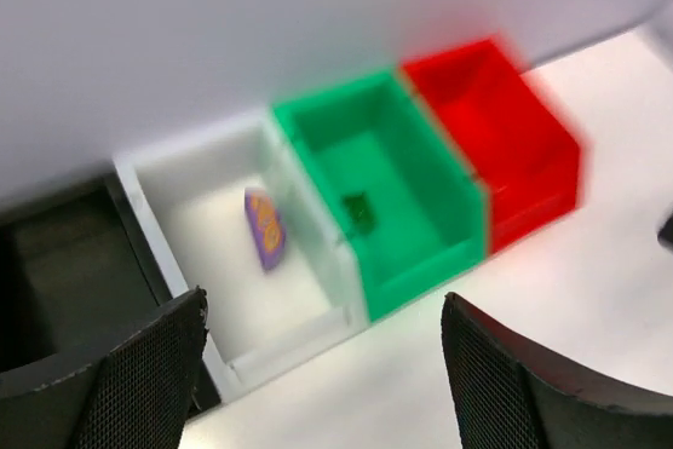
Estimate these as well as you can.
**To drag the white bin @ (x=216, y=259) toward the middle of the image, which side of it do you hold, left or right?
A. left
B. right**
B. right

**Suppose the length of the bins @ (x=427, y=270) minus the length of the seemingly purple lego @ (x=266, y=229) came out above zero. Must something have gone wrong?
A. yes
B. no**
B. no

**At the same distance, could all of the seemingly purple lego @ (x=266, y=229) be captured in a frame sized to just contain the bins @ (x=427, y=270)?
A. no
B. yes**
B. yes

